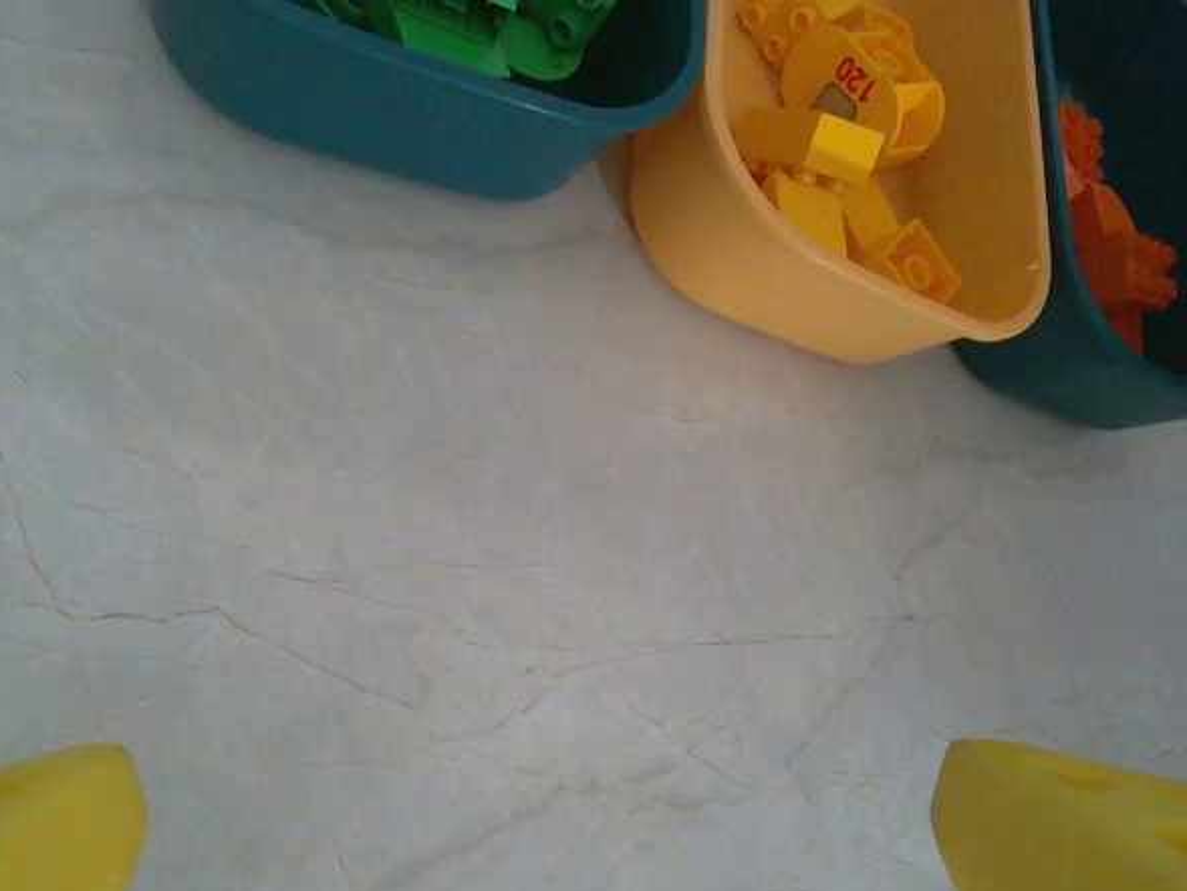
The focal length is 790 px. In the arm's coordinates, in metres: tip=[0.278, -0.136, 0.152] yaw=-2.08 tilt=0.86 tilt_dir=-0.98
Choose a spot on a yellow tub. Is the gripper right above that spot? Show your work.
Yellow tub: at (710, 230)
Going straight down, the gripper lands at: (294, 748)
Gap right in the picture ≈ 0.110 m
Gap up in the picture ≈ 0.160 m
Picture right, in the arm's axes = (cos(yaw), sin(yaw)) = (cos(-2.08), sin(-2.08)) = (-0.487, -0.873)
Picture up, in the arm's axes = (-sin(yaw), cos(yaw)) = (0.873, -0.487)
Move = gap right · picture right + gap up · picture up = 0.110 · (-0.487, -0.873) + 0.160 · (0.873, -0.487) = (0.086, -0.174) m
Goal = tip + move = (0.278, -0.136) + (0.086, -0.174) = (0.364, -0.310) m
Length of the move = √(0.086² + (-0.174)²) = 0.194 m
Lined up (within 0.02 m)? 0.194 ≥ 0.02, so no
